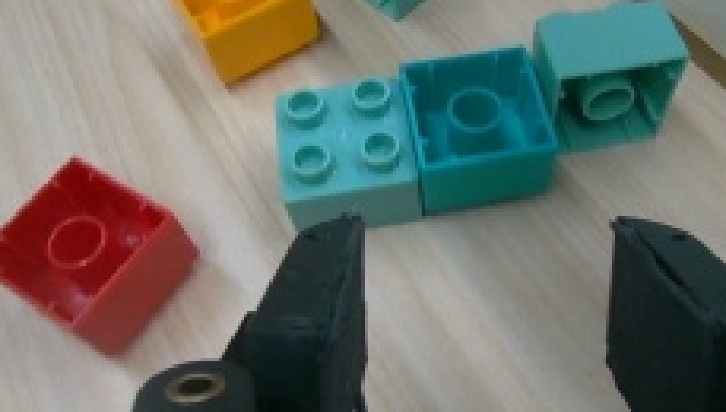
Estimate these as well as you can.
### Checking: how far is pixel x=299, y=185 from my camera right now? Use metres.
0.159 m

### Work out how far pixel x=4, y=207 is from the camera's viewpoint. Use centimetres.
18.9 cm

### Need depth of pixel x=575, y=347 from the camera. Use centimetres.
15.1 cm

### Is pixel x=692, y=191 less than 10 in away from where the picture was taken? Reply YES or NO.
YES

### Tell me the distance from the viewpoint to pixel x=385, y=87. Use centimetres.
16.5 cm

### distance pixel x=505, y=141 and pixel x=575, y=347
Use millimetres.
51 mm

